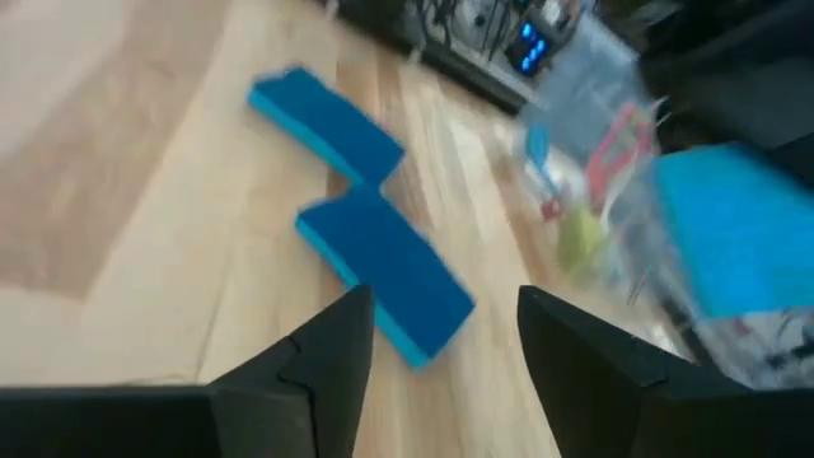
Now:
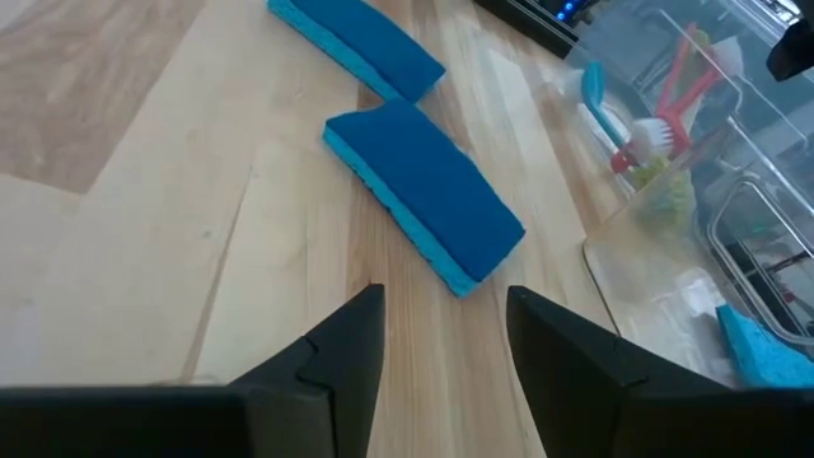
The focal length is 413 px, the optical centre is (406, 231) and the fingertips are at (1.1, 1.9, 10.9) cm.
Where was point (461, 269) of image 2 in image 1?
[416, 345]
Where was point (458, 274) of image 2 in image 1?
[413, 350]
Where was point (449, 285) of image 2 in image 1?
[405, 360]
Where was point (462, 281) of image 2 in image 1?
[417, 357]
